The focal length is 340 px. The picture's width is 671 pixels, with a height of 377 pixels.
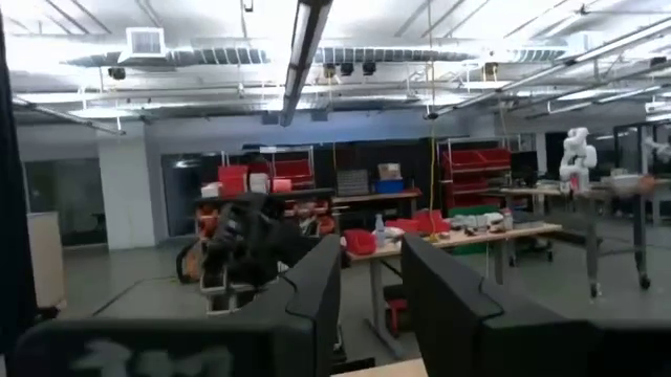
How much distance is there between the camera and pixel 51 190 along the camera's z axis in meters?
5.133

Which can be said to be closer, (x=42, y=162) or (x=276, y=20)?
(x=276, y=20)

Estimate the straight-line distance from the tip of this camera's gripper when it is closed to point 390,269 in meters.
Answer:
4.383

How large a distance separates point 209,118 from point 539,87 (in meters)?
5.177

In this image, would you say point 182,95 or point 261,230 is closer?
point 261,230

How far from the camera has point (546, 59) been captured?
4406 mm

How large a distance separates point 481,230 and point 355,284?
1749 millimetres

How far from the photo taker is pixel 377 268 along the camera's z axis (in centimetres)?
276.6

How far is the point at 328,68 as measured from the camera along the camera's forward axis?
185.59 inches

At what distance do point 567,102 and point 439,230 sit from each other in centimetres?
425.2

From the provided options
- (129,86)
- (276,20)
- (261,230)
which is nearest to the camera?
(261,230)

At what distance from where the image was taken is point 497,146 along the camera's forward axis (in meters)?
5.164

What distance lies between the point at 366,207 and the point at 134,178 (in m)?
3.654

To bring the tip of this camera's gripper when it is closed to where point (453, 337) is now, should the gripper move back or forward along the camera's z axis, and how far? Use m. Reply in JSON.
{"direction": "back", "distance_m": 0.041}

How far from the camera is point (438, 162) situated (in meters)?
5.148

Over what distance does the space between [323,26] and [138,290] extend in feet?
12.410

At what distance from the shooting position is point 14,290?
51.5 centimetres

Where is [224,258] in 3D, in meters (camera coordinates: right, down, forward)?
(-0.182, 0.110, 0.548)

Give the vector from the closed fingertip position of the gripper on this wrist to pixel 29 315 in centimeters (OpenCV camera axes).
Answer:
(-49.4, 17.9, 41.8)

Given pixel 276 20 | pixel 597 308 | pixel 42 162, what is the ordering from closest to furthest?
pixel 597 308 → pixel 276 20 → pixel 42 162

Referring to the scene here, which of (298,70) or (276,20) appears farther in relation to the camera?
(276,20)

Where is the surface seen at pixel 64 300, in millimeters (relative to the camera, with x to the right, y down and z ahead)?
(-3044, 1223, 3735)

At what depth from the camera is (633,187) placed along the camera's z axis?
3234 millimetres

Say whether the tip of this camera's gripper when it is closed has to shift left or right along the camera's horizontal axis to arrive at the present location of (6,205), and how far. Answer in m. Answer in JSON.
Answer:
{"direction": "left", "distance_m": 0.512}

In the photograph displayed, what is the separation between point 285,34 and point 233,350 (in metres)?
4.165

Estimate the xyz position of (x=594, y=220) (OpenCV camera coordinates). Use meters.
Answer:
(2.438, 0.283, 3.164)

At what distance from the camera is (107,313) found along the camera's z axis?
3435 millimetres
